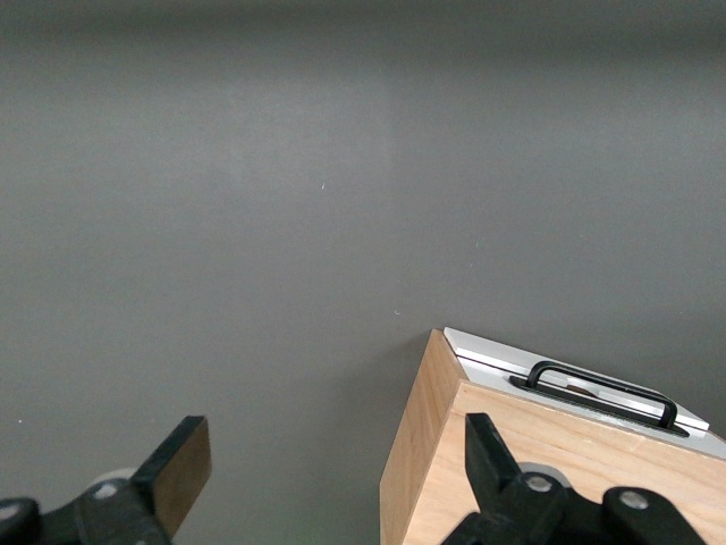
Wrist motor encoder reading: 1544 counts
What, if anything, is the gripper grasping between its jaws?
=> Nothing
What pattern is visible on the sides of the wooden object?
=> The sides display a natural wood grain.
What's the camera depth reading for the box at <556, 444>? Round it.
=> It's roughly 17 in from the lens.
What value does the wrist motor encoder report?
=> The wrist motor encoder reports 1544 counts.
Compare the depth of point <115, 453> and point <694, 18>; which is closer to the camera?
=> That's point <694, 18>.
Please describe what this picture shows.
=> The picture shows a light wooden box with a white top and a black handle against a plain grey surface, with the black jaws of a gripper visible along the bottom edge.
